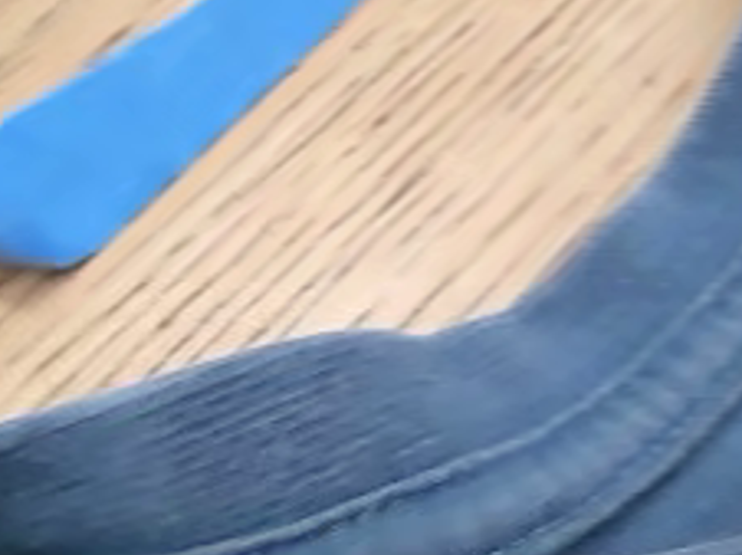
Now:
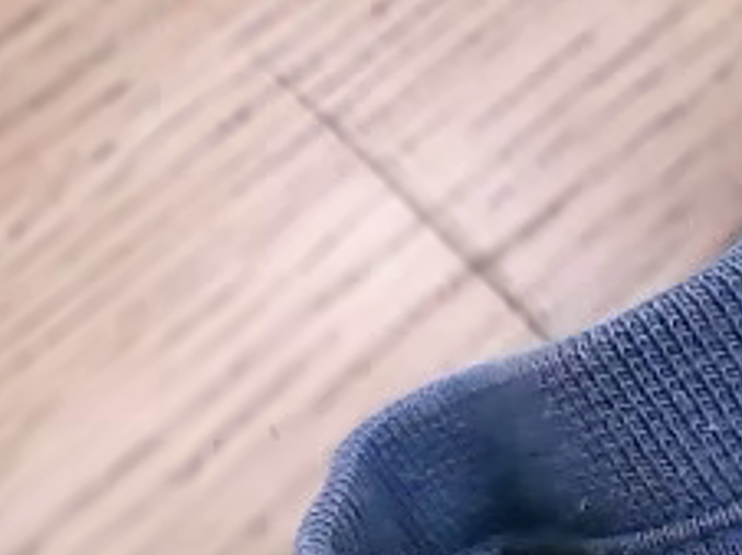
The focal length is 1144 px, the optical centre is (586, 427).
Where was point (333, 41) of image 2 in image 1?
[122, 360]
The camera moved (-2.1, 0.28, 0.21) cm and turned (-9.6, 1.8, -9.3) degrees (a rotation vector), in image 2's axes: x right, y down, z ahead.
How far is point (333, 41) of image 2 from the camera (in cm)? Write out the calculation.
Same point in image 1: (122, 360)
Lens distortion: small
Corrected for the turn = (122, 360) rotated by (9.6, -1.8, 9.3) degrees = (99, 81)
Disparity in x = 99 − 333 = -234 px
Pixels from centre = 99 − 586 = -487 px
Depth = (focal length × move right − pixels from centre × move ahead) / disparity = (1144 × (-2.1) − (-487) × 0.21) / (-234) = (-2402.4 − (-102.27)) / (-234) = -2300.13 / (-234) = 9.8 cm
